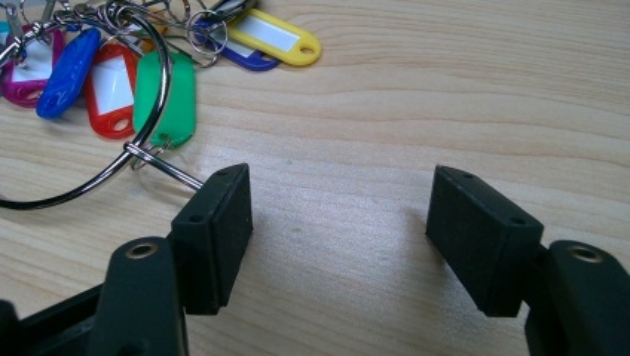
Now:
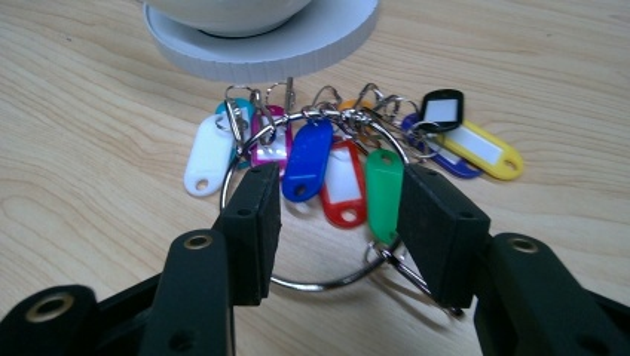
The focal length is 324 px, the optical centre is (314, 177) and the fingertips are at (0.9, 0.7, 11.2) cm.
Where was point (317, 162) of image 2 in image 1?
[75, 74]
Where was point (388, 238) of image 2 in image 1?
[158, 140]
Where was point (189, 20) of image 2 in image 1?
out of view
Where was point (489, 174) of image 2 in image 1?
[285, 62]
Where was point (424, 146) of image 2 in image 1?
[212, 42]
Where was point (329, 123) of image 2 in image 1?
[96, 31]
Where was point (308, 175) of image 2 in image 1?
[62, 89]
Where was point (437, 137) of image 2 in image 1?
[222, 28]
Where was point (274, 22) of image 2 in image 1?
out of view
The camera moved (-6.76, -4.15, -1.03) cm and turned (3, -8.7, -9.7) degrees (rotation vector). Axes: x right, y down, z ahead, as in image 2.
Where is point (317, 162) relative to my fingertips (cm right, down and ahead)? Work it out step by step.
Match in image 1: (75, 74)
Lens distortion: small
Without the rotation = (75, 74) rotated by (-3, 8.7, 9.7) degrees = (163, 70)
Shift in x = 163 − 317 = -154 px
Pixels from centre = 163 − 314 = -151 px
Depth = (focal length × move right − pixels from centre × move ahead) / shift = (324 × (-6.76) − (-151) × (-1.03)) / (-154) = (-2190.24 − 155.53) / (-154) = -2345.77 / (-154) = 15.2 cm
Right of the camera = (x − centre x) × depth / focal length = (317 − 314) × 15.2 / 324 = 0.1 cm
Down from the camera = (y − centre y) × depth / focal length = (162 − 177) × 15.2 / 324 = -0.7 cm
From the fingertips = (right, down, depth) − fingertips = (0.1, -0.7, 15.2) − (0.9, 0.7, 11.2) = (-0.8, -1.4, 4.0) cm
Would closing now pinch that exact spot? no
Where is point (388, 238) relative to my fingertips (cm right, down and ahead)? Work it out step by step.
Match in image 1: (158, 140)
Lens distortion: small
Without the rotation = (158, 140) rotated by (-3, 8.7, 9.7) degrees = (222, 139)
Shift in x = 222 − 388 = -166 px
Pixels from centre = 222 − 314 = -92 px
Depth = (focal length × move right − pixels from centre × move ahead) / shift = (324 × (-6.76) − (-92) × (-1.03)) / (-166) = (-2190.24 − 94.76) / (-166) = -2285 / (-166) = 13.8 cm
Right of the camera = (x − centre x) × depth / focal length = (388 − 314) × 13.8 / 324 = 3.2 cm
Down from the camera = (y − centre y) × depth / focal length = (238 − 177) × 13.8 / 324 = 2.6 cm
From the fingertips = (right, down, depth) − fingertips = (3.2, 2.6, 13.8) − (0.9, 0.7, 11.2) = (2.3, 1.9, 2.6) cm
Would closing now pinch that exact spot? no
